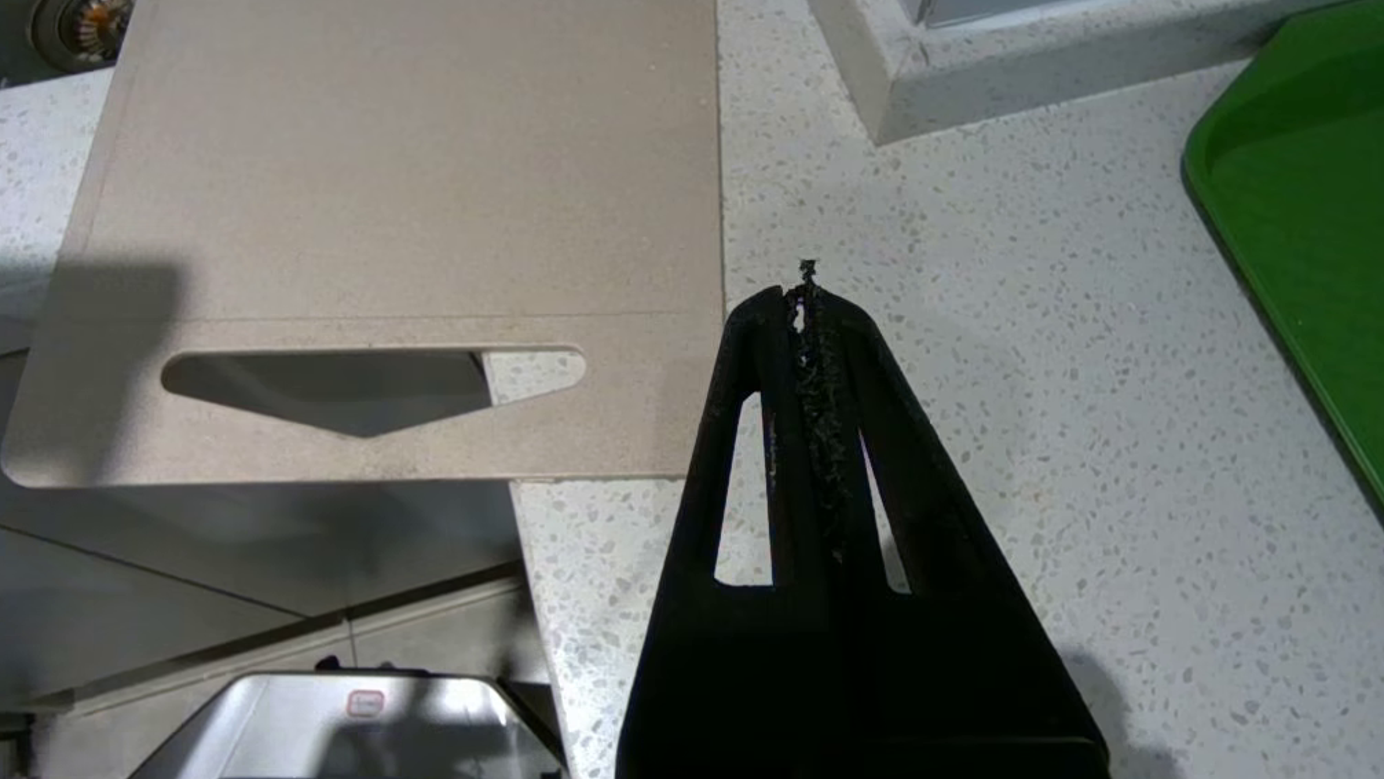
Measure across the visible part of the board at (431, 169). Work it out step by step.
Real size ≈ 25.1 cm
Endpoints: (87, 169), (718, 169)
Size in the image = 718 - 87 = 631 px
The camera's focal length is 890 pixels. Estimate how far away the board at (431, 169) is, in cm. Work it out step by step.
Distance from the camera = focal length * real size / size in the image = 890 * 25.1 / 631 = 35.4 cm
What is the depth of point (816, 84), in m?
0.37
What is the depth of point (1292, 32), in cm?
35.6
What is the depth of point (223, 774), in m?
0.85
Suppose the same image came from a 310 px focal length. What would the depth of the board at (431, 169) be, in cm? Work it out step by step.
Distance from the camera = focal length * real size / size in the image = 310 * 25.1 / 631 = 12.3 cm
